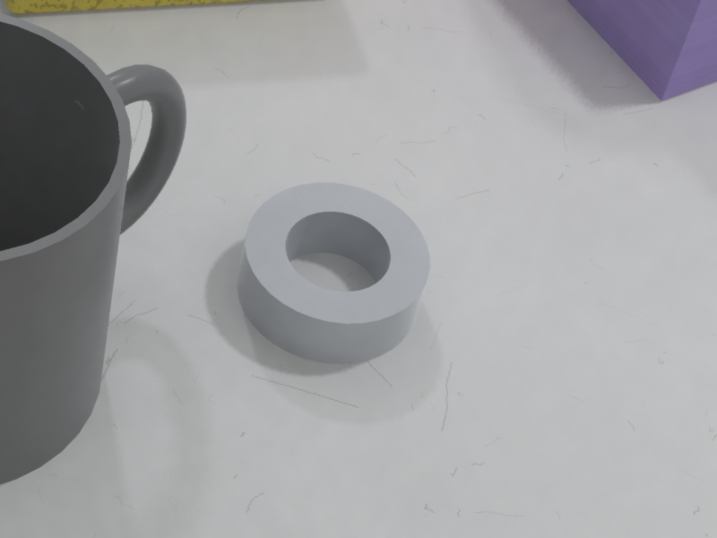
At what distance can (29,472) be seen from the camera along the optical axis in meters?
0.563

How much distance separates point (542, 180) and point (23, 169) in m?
0.182

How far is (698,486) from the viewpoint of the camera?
601 mm

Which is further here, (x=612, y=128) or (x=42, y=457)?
(x=612, y=128)

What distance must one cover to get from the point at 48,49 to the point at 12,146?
0.043 meters

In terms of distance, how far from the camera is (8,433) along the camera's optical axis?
21.37 inches

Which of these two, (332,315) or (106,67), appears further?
(106,67)

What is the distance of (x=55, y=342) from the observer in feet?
1.724

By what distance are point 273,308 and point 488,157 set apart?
114 mm

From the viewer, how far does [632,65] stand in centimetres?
71.6

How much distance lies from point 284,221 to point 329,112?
7.3cm

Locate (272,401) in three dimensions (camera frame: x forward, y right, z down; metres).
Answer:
(0.594, -0.025, 0.038)

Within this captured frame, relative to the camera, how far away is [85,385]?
0.559 meters

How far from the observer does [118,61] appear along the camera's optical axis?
26.63 inches

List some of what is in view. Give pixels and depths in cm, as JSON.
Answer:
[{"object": "mug", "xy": [74, 264], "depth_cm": 50.8}]

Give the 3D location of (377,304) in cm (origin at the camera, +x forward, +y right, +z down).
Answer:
(60.0, 0.6, 1.0)

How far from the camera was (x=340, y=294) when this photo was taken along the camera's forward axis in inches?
23.64
